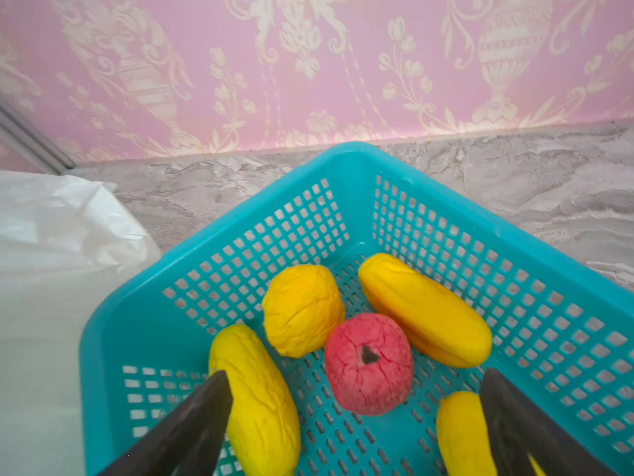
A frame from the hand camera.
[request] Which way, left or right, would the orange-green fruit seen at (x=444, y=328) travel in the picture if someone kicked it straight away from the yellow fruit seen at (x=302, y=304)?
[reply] right
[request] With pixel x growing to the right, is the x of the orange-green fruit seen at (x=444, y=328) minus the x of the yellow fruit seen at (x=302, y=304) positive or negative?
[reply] positive
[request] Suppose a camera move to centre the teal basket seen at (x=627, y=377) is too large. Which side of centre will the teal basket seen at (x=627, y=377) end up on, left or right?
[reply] left
